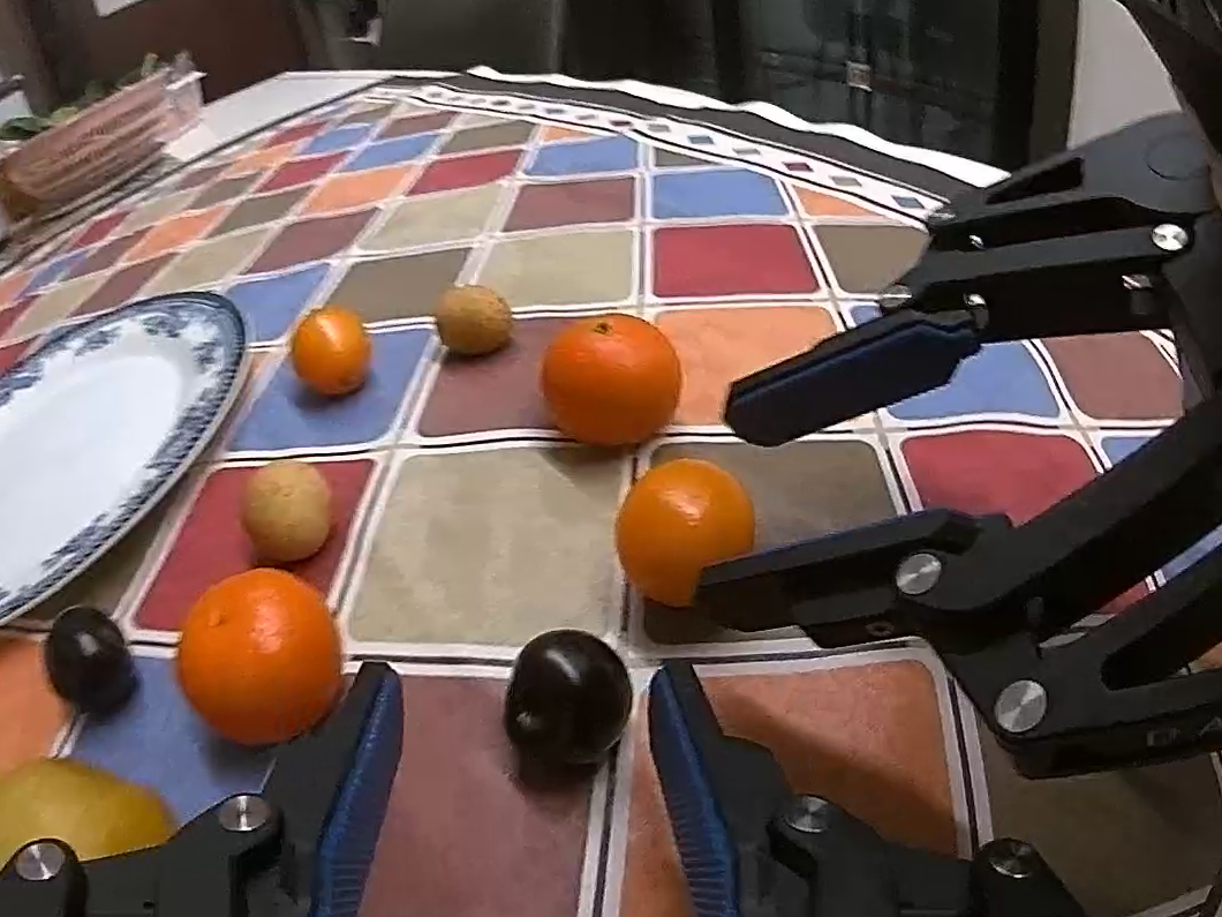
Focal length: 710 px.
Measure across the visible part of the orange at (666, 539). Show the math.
Physical span ≈ 3.4 cm
Edge pixels: (626, 578), (735, 475)
Apparent span = √((735 − 626)² + (578 − 475)²) = 150 px
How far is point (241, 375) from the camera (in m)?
0.245
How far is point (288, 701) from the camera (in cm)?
13.9
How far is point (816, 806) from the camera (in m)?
0.076
